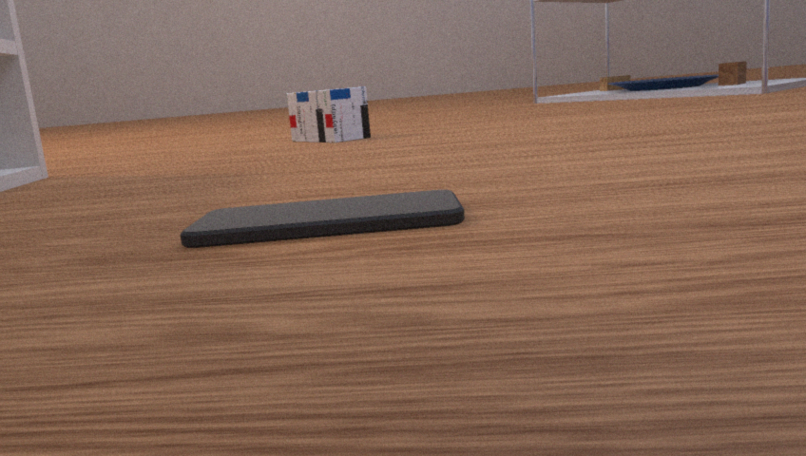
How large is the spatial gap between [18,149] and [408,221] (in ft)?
2.02

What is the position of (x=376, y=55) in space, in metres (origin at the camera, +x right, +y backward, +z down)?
(-0.144, -3.663, -0.950)

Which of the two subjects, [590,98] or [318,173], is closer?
[318,173]

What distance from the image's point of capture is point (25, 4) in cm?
374.8

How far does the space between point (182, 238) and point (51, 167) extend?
696 millimetres

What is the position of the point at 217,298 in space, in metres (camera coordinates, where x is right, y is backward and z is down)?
(-0.068, -0.245, 0.026)

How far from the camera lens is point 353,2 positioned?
11.850ft

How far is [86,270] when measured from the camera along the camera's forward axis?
30.6 cm

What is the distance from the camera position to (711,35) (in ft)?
11.52

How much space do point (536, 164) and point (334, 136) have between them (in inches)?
17.61

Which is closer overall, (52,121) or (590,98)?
(590,98)

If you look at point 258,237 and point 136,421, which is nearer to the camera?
point 136,421

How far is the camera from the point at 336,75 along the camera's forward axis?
145.79 inches

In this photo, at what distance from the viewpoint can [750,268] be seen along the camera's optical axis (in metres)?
0.23

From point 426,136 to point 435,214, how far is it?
1.919ft

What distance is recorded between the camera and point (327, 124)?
3.047 feet

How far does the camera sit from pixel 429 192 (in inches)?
15.36
